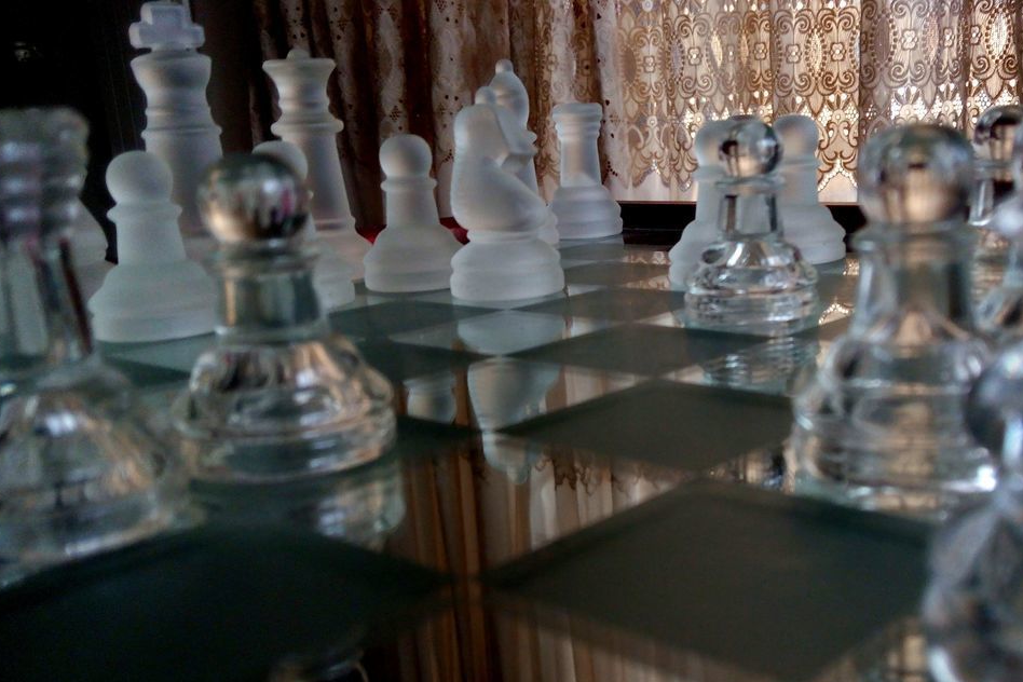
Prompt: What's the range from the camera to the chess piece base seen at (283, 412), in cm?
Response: 20.5 centimetres

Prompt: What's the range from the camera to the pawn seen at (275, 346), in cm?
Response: 20.9 centimetres

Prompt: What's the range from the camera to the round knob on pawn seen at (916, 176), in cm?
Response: 18.5 centimetres

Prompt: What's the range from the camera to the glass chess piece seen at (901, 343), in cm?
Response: 19.6 centimetres

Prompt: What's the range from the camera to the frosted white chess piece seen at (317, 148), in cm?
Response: 35.5 centimetres

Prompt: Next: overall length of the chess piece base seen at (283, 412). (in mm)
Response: 27 millimetres

